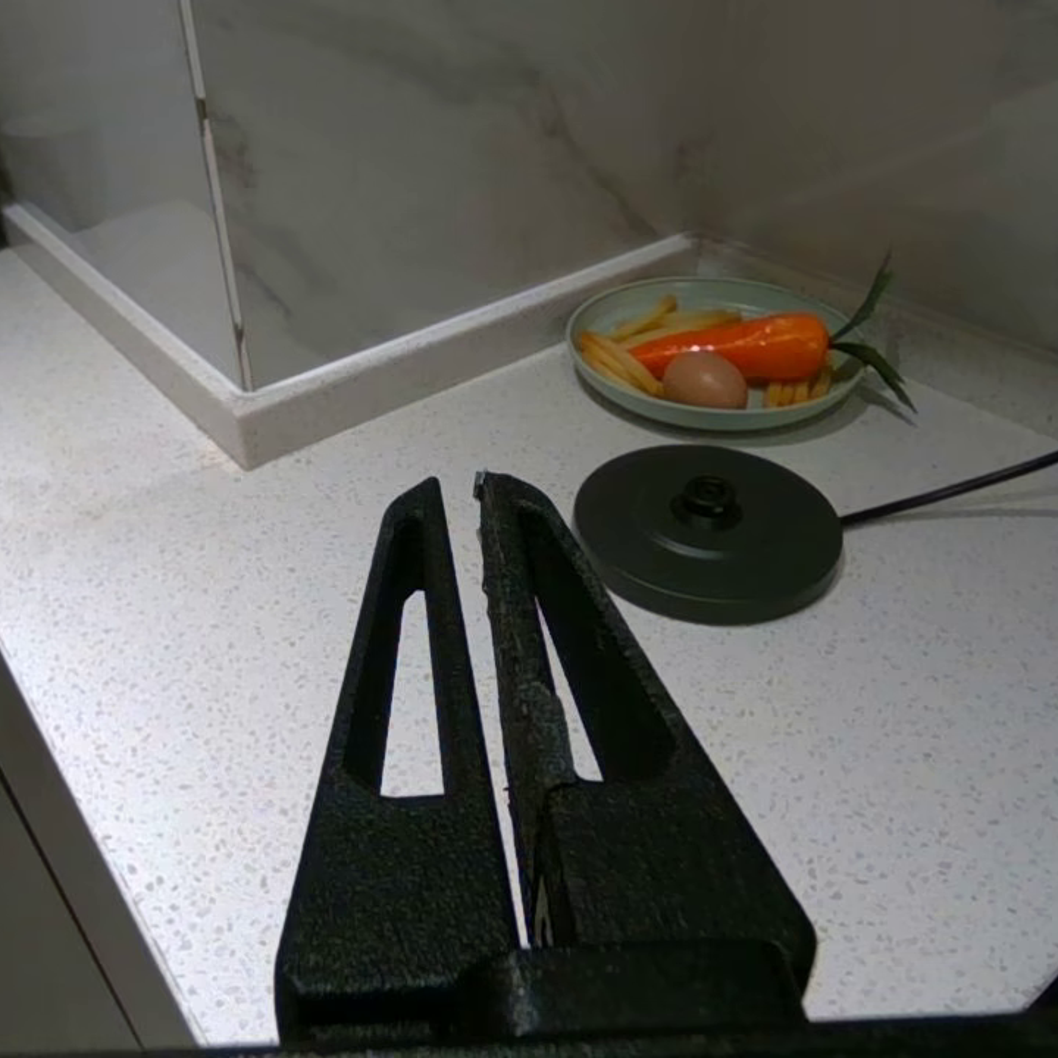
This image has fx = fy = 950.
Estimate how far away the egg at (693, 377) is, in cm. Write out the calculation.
Actual size ≈ 4.8 cm
Edge pixels: (665, 374), (745, 383)
Size in pixels = √((745 − 665)² + (383 − 374)²) = 81 px
Depth = focal length × actual size ÷ size in pixels = 950 × 4.8 ÷ 81 = 56.3 cm
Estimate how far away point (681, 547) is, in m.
0.48
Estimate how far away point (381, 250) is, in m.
0.58
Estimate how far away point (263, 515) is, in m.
0.55
